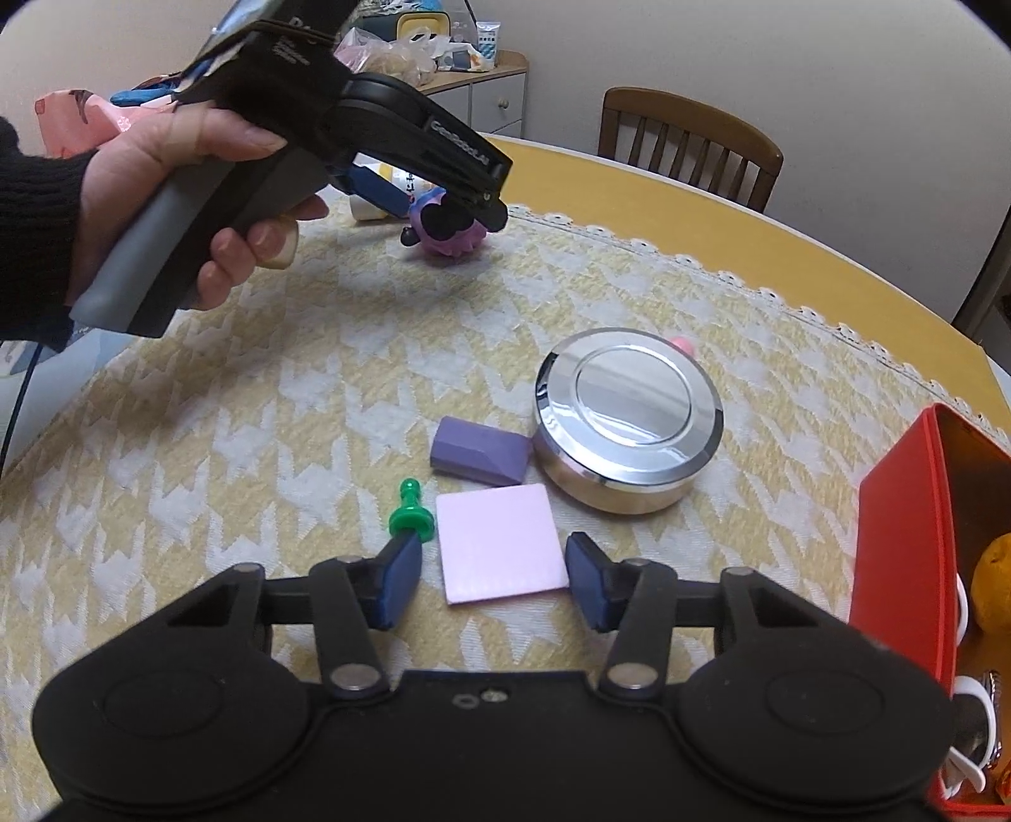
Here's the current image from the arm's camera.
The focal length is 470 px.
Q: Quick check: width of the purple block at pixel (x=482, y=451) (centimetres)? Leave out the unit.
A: 2.3
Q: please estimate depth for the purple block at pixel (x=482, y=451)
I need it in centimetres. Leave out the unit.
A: 18.1
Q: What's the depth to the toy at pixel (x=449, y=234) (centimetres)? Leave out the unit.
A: 26.6
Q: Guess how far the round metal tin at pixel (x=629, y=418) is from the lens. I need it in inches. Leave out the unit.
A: 6.7
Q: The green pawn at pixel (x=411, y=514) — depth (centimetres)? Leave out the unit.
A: 16.1
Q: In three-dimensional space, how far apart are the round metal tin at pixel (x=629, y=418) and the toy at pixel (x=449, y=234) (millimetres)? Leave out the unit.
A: 169
